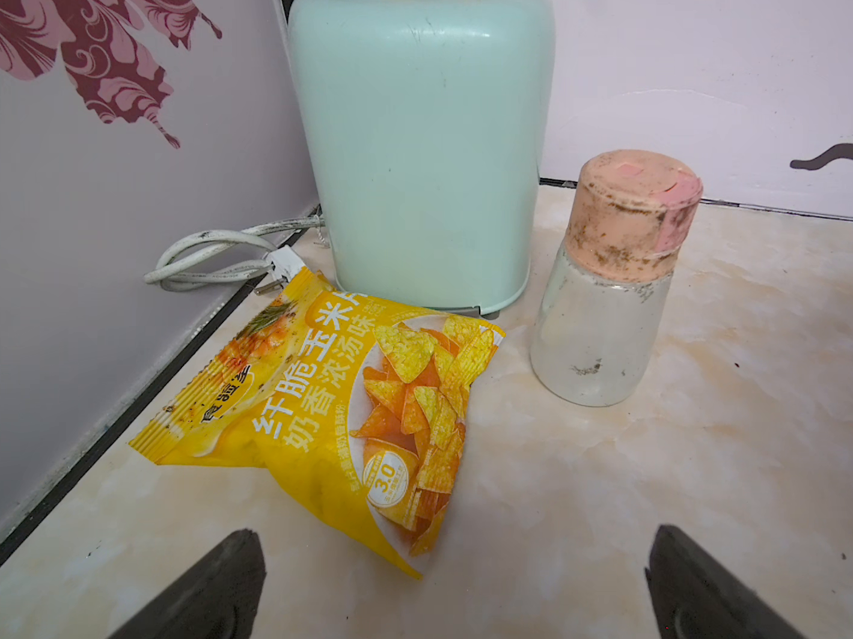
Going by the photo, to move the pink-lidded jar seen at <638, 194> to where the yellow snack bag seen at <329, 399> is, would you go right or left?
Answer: Left.
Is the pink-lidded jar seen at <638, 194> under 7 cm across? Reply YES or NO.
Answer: YES.
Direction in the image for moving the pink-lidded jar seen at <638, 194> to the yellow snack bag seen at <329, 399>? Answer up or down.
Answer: Down.
